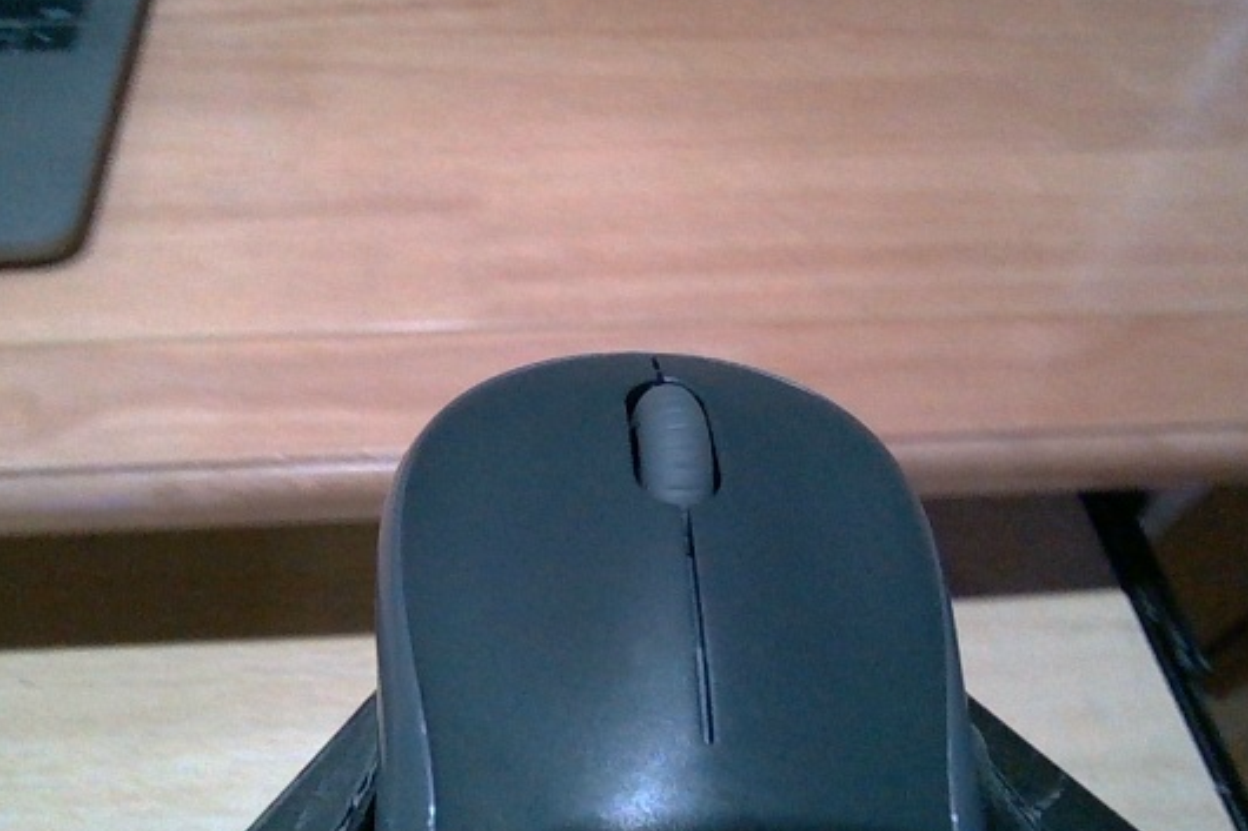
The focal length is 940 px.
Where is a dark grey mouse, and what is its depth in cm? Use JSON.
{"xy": [679, 794], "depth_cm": 7.2}
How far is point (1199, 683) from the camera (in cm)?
27.8
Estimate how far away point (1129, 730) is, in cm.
27.1
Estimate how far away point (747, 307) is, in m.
0.265
